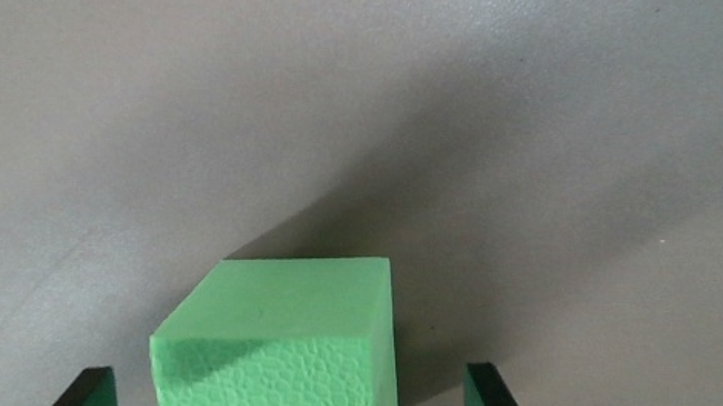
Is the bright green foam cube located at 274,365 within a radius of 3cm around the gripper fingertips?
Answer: Yes
